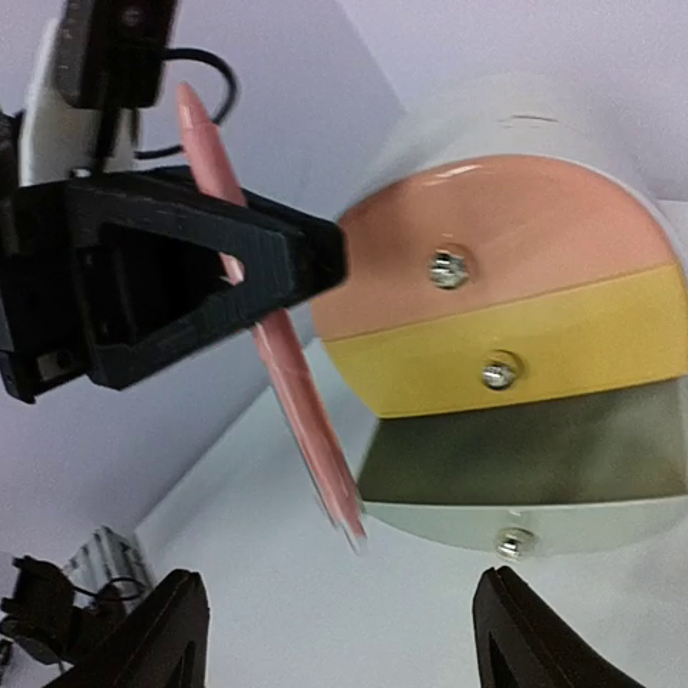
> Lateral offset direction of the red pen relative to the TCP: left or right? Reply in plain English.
Left, I think.
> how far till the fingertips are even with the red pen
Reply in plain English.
Still 0.054 m.
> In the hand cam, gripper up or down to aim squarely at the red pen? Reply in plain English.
Up, as the camera sees it.
